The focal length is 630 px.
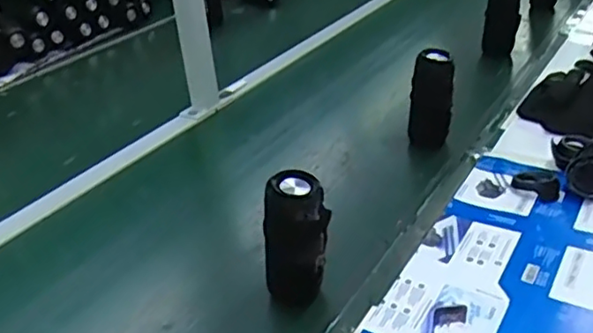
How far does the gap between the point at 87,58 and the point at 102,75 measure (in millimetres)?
59

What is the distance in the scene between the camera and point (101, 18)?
173.2 cm

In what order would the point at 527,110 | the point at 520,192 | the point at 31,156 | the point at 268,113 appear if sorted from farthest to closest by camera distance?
the point at 31,156, the point at 268,113, the point at 527,110, the point at 520,192

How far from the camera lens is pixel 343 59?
4.849 feet

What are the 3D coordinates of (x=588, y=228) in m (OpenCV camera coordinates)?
(0.363, 0.077, 0.781)

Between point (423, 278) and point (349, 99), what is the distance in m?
0.81

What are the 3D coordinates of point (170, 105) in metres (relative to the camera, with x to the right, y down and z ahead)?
(-0.363, -0.177, 1.809)

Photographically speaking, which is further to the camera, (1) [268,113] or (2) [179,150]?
(1) [268,113]

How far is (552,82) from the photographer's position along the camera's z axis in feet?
3.63

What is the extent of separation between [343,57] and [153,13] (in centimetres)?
72.5

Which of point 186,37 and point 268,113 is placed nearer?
point 186,37

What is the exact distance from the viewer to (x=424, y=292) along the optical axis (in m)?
0.70

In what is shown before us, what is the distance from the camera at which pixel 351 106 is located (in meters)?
1.49

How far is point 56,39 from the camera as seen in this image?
1.65 metres

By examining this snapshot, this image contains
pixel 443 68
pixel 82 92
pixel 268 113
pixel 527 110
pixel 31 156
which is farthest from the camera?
pixel 82 92

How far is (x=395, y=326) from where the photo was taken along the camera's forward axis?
657mm

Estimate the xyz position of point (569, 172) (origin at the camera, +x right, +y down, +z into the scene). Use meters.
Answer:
(0.374, 0.008, 0.858)

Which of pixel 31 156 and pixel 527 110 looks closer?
pixel 527 110

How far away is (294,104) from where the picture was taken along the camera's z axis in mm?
1339

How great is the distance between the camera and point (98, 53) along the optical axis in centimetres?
173.8

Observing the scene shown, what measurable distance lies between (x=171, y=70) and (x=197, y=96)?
2.015 ft

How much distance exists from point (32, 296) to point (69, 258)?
93 millimetres

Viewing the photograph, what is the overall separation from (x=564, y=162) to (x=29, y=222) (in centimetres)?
79.3
